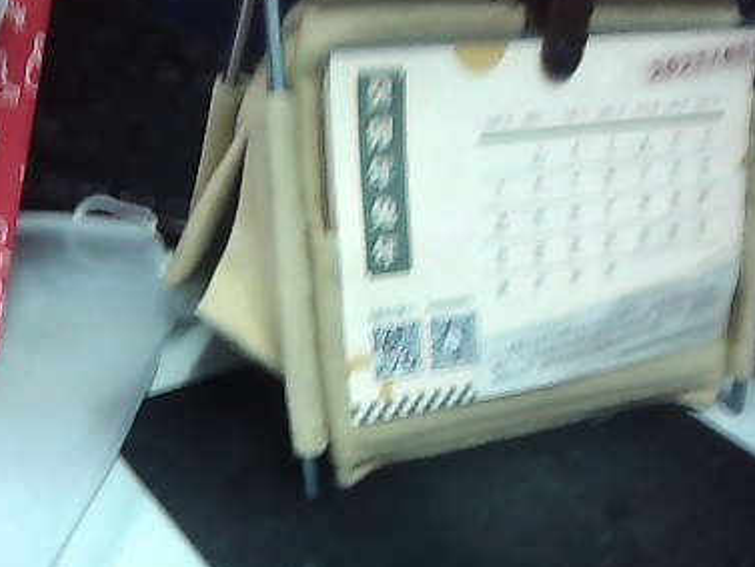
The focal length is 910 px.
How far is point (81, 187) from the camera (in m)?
0.393
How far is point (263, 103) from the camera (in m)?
0.274
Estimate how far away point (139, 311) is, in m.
0.365
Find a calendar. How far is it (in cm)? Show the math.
Position in the image: (539, 229)
Edge pixels: (539, 43), (557, 383)
Size in the image = sqrt((557 - 539)^2 + (383 - 43)^2) = 340 px
Physical size: about 11.2 cm
Depth = focal length * physical size / size in the image = 910 * 11.2 / 340 = 30.0 cm
